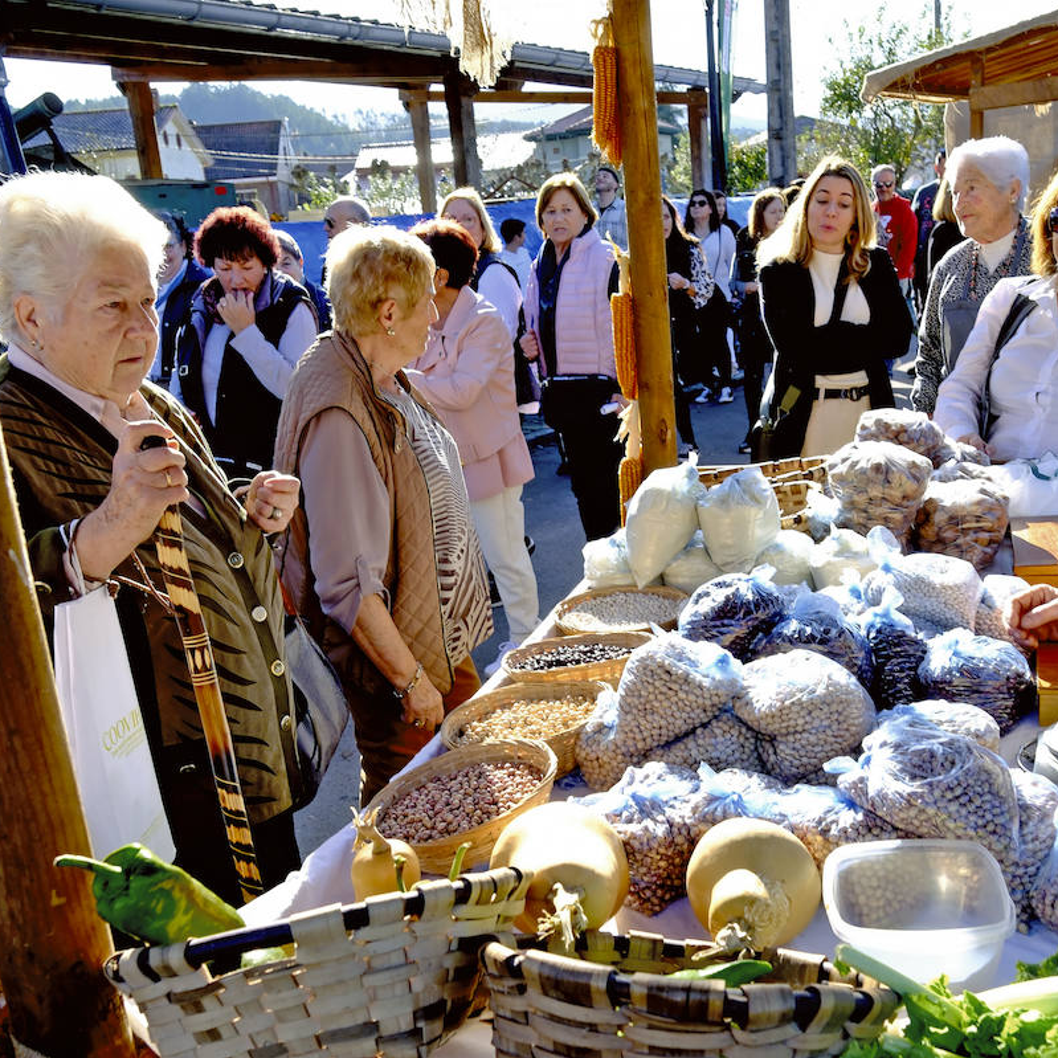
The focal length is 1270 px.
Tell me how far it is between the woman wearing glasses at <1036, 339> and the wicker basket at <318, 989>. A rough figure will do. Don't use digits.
One hundred eighty-six centimetres.

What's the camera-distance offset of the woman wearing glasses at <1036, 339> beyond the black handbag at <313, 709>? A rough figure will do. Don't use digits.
Sixty-three centimetres.

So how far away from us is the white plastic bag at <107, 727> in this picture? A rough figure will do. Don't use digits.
One hundred thirty-seven centimetres.

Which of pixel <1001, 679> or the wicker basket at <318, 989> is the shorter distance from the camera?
The wicker basket at <318, 989>.

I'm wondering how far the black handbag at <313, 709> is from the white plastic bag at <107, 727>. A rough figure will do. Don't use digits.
Thirty-nine centimetres.

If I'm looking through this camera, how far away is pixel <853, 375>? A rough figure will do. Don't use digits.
Two hundred ninety-nine centimetres.

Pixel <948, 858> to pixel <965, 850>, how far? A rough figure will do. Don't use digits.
Two centimetres.

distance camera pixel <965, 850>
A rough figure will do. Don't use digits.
One hundred fifteen centimetres.

